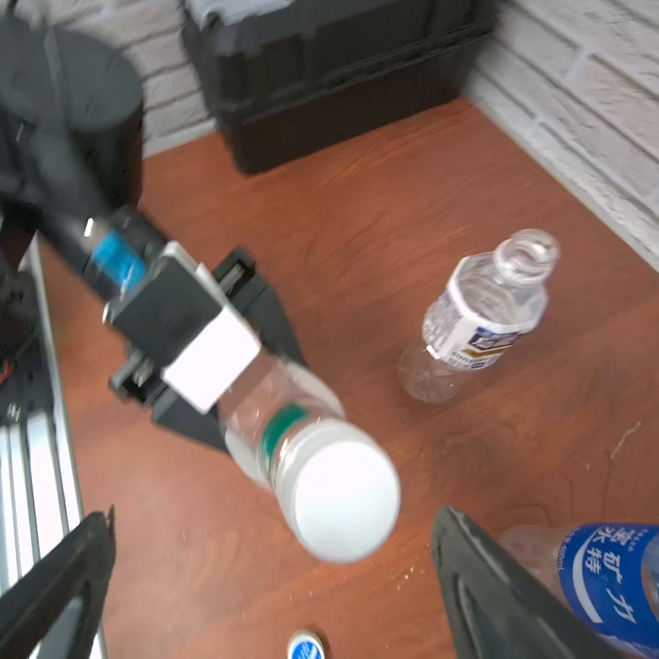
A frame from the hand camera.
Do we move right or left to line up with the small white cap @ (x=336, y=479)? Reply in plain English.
Horizontally, the small white cap @ (x=336, y=479) is offset from the gripper to the right.
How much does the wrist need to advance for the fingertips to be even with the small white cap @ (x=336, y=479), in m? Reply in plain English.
Projected onto the approach axis, the distance from the fingertips to the small white cap @ (x=336, y=479) comes to 0.020m.
